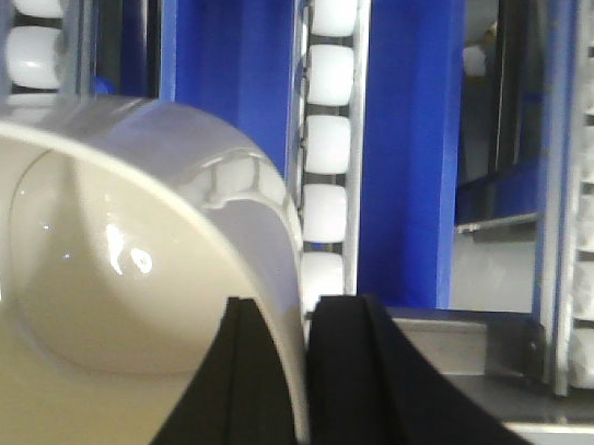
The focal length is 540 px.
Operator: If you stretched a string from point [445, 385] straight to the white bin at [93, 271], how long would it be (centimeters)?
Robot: Roughly 13.1 cm
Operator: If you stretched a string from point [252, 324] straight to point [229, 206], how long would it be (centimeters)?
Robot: Roughly 2.1 cm
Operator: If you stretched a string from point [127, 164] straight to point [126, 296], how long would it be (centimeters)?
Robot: Roughly 10.4 cm
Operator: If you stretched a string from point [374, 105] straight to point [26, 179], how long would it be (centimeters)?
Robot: Roughly 60.0 cm
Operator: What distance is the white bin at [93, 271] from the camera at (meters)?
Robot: Roughly 0.177 m
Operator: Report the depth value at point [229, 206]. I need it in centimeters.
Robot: Roughly 9.9 cm
